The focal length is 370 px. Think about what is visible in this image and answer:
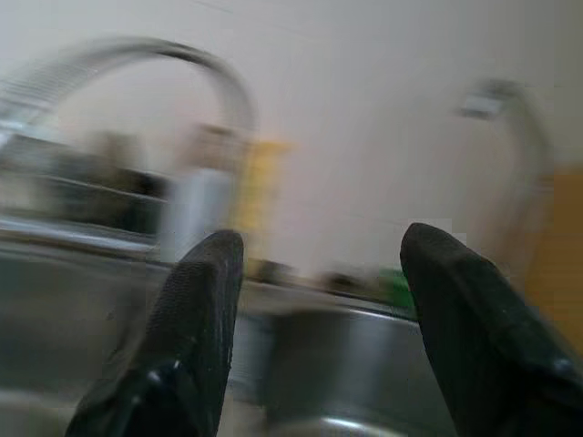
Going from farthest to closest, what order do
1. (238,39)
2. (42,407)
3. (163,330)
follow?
(238,39), (42,407), (163,330)

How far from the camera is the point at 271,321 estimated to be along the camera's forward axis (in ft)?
1.343

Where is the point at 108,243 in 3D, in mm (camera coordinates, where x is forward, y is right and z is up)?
(446, -223, -37)

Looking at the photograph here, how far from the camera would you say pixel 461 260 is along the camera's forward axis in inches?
2.94

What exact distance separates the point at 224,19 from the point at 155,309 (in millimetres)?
533

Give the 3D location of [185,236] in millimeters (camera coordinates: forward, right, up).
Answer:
(475, -138, -30)

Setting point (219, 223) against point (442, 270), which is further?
point (219, 223)

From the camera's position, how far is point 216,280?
0.070 m

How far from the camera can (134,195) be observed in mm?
440

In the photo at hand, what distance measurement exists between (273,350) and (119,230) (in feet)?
0.791

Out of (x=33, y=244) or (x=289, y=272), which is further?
(x=289, y=272)

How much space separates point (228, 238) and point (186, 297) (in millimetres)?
29

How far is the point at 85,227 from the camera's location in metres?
0.451

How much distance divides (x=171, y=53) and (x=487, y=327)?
0.368m

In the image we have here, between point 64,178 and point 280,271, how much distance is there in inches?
12.15

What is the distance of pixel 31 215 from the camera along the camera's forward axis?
443mm

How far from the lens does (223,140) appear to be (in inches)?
18.74

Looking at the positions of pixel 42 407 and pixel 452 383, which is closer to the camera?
pixel 452 383

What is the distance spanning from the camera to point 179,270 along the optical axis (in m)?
0.073

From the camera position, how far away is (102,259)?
0.445 meters

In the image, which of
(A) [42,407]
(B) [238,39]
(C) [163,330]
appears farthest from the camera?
(B) [238,39]

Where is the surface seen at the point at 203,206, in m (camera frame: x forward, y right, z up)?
(0.469, -0.113, 0.009)

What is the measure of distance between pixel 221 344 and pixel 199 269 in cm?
1.5
